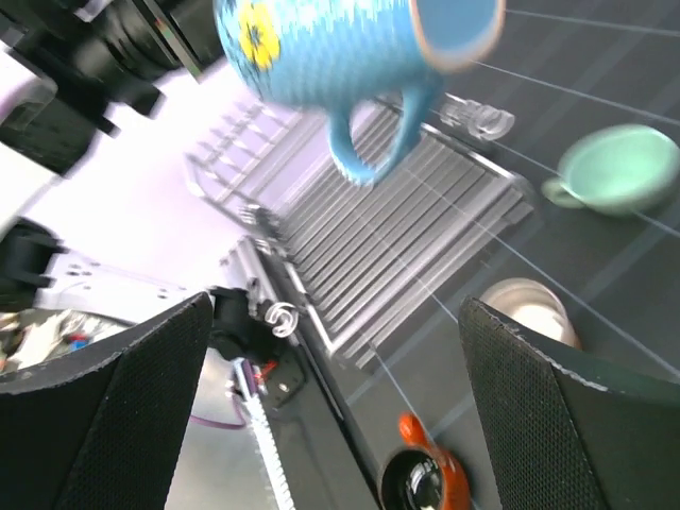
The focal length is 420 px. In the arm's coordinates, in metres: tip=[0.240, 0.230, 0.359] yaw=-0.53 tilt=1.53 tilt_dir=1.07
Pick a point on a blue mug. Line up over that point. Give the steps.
Blue mug: at (329, 55)
Spot straight below the gripper: (566, 462)
Error right in the picture ≈ 0.030 m, ignoring height (the point only appears left of the landing spot because of the viewpoint)
Error up in the picture ≈ 0.073 m
Picture right, in the arm's axes = (cos(yaw), sin(yaw)) = (cos(-0.53), sin(-0.53)) = (0.863, -0.506)
Picture up, in the arm's axes = (-sin(yaw), cos(yaw)) = (0.506, 0.863)
Move = error right × picture right + error up × picture up = 0.030 × (0.863, -0.506) + 0.073 × (0.506, 0.863) = (0.063, 0.048) m
Target = tip + move = (0.240, 0.230) + (0.063, 0.048) = (0.303, 0.278) m
Length of the move = √(0.063² + 0.048²) = 0.079 m
Lined up already (within 0.02 m)? 0.079 ≥ 0.02, so no
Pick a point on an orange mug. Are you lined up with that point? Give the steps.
Orange mug: at (421, 477)
Spot straight below the gripper: (566, 462)
Error right in the picture ≈ -0.136 m
Error up in the picture ≈ -0.002 m
Picture right, in the arm's axes = (cos(yaw), sin(yaw)) = (cos(-0.53), sin(-0.53)) = (0.863, -0.506)
Picture up, in the arm's axes = (-sin(yaw), cos(yaw)) = (0.506, 0.863)
Move = error right × picture right + error up × picture up = -0.136 × (0.863, -0.506) + (-0.002) × (0.506, 0.863) = (-0.118, 0.067) m
Target = tip + move = (0.240, 0.230) + (-0.118, 0.067) = (0.122, 0.297) m
Length of the move = √((-0.118)² + 0.067²) = 0.136 m
Lined up (within 0.02 m)? 0.136 ≥ 0.02, so no
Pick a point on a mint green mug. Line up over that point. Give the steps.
Mint green mug: at (619, 170)
Spot straight below the gripper: (566, 462)
Error right in the picture ≈ 0.143 m
Error up in the picture ≈ 0.265 m
Picture right, in the arm's axes = (cos(yaw), sin(yaw)) = (cos(-0.53), sin(-0.53)) = (0.863, -0.506)
Picture up, in the arm's axes = (-sin(yaw), cos(yaw)) = (0.506, 0.863)
Move = error right × picture right + error up × picture up = 0.143 × (0.863, -0.506) + 0.265 × (0.506, 0.863) = (0.257, 0.156) m
Target = tip + move = (0.240, 0.230) + (0.257, 0.156) = (0.497, 0.386) m
Length of the move = √(0.257² + 0.156²) = 0.301 m
Lined up already (within 0.02 m)? 0.301 ≥ 0.02, so no
